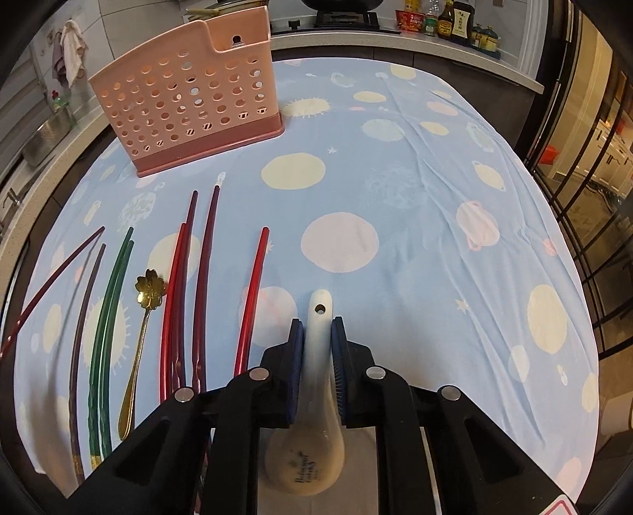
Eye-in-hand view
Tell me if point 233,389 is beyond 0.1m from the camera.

nope

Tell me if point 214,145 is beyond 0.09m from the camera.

yep

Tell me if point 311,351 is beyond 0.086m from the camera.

yep

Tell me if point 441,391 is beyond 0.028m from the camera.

yep

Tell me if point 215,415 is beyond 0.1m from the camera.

nope

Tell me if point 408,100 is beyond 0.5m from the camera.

nope

